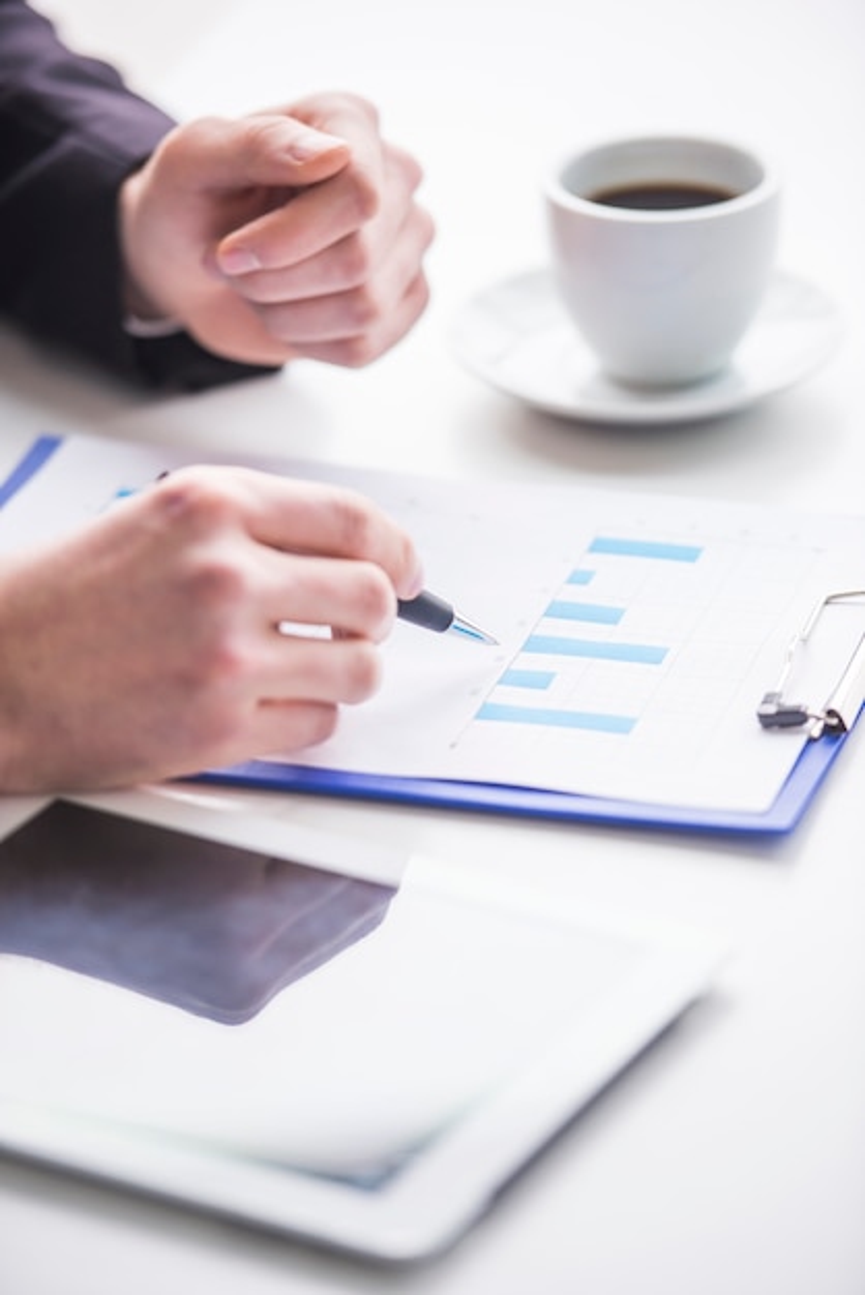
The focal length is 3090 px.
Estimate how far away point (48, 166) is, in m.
1.305
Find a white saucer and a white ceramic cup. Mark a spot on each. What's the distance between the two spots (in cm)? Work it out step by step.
White saucer: pixel (574, 381), depth ≈ 123.7 cm
White ceramic cup: pixel (663, 253), depth ≈ 117.6 cm
Offset across the image ≈ 5.3 cm
Depth offset = 123.7 − 117.6 = 6.1 cm
Total distance = √(offset across the image² + depth offset²) = √(5.3² + 6.1²) = 8.1 cm
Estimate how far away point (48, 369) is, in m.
1.314
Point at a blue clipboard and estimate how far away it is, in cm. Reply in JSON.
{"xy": [545, 803], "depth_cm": 99.3}
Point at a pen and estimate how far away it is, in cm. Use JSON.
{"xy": [439, 617], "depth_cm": 106.5}
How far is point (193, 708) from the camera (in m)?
1.003
